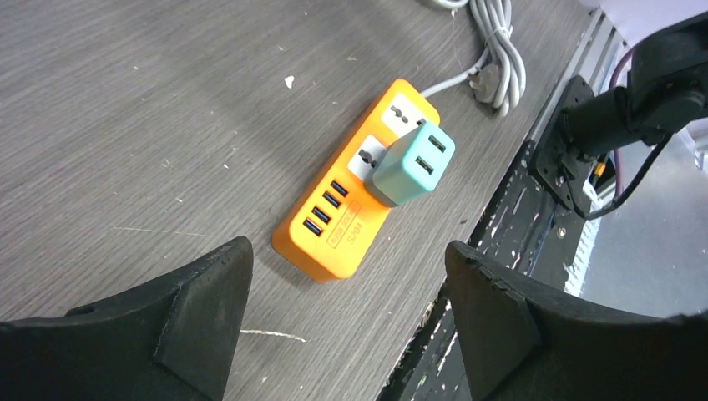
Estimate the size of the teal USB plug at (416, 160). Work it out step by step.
Physical span: about 5.7 cm
Opposite edges: (385, 205), (439, 128)
Span in the image = sqrt((439 - 385)^2 + (205 - 128)^2) = 94 px
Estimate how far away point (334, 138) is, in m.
0.27
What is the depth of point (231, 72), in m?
0.24
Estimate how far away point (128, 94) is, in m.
0.21
